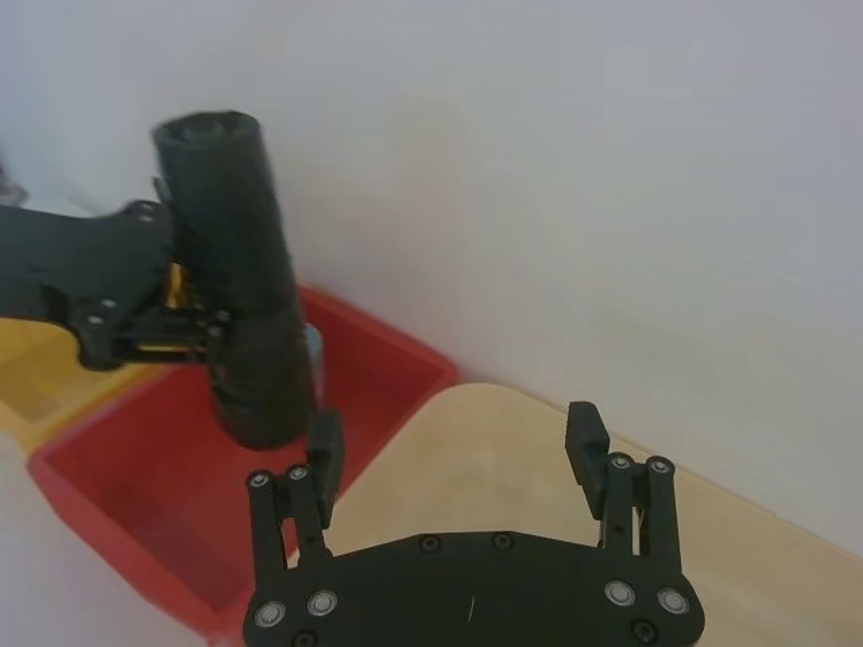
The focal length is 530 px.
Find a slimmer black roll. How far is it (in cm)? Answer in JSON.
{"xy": [217, 181], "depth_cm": 18.6}
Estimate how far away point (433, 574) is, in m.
0.107
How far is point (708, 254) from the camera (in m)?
0.274
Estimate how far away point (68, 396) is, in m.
0.438
